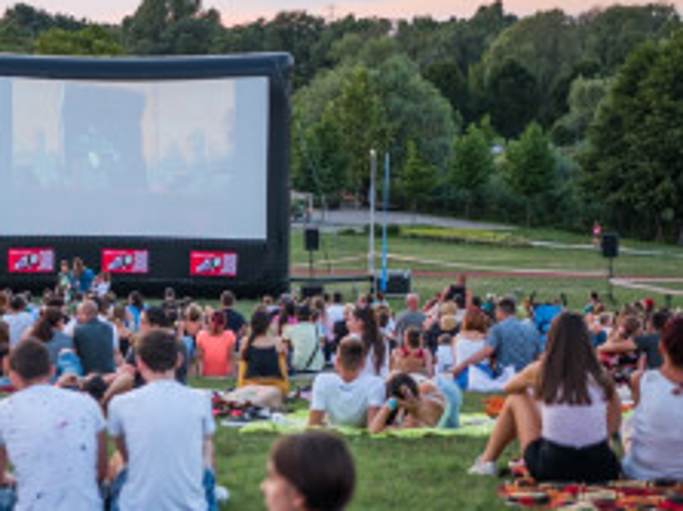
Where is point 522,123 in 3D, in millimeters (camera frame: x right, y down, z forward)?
(11115, -8304, 82493)

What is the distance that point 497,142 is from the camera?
7205 centimetres

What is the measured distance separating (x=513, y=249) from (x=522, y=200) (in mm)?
13698

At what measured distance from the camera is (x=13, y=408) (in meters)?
5.91

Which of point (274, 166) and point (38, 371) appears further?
point (274, 166)

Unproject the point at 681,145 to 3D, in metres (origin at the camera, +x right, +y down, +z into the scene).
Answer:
(13.28, -4.35, 53.09)

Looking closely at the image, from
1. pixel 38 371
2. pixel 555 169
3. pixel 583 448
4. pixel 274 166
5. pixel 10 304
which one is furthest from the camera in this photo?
pixel 555 169

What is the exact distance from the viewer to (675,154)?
53571 mm

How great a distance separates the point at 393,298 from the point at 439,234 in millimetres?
23362

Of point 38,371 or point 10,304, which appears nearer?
point 38,371

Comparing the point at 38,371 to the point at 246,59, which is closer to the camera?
the point at 38,371

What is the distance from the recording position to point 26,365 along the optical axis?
595 cm

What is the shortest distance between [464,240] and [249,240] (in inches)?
1087

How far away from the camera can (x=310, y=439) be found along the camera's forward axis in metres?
3.31

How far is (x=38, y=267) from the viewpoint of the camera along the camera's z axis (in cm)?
2188

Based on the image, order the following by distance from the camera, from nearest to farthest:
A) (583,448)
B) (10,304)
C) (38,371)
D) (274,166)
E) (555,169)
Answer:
1. (38,371)
2. (583,448)
3. (10,304)
4. (274,166)
5. (555,169)

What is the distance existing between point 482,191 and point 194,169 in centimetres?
3962

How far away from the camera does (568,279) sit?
119 feet

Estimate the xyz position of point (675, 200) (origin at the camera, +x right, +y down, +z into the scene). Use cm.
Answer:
(1325, -218, 5380)

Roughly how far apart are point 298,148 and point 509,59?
1100 inches

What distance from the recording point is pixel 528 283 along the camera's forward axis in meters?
34.9

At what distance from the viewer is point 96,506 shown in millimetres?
6123

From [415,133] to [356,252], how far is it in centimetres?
2279
